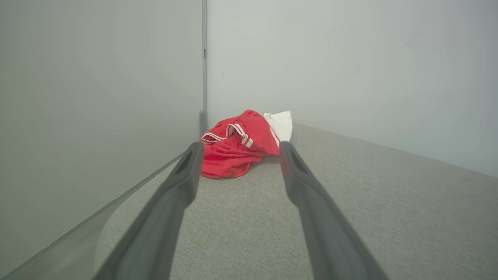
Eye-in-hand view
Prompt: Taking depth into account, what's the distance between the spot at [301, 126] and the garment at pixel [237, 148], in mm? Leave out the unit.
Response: 267

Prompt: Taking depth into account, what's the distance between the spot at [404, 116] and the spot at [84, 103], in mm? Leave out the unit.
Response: 940

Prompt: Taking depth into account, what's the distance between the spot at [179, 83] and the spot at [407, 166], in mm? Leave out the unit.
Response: 773

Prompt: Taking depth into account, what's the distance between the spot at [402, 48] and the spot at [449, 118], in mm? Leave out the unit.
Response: 251

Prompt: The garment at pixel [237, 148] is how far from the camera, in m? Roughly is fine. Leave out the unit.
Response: 0.35

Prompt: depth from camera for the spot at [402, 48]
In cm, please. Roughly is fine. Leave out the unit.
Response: 54

